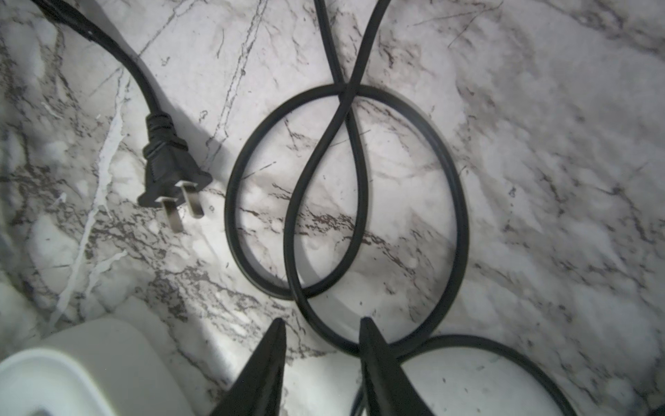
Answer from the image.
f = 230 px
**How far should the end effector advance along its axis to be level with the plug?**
about 31 mm

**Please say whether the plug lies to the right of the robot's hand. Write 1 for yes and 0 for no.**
0

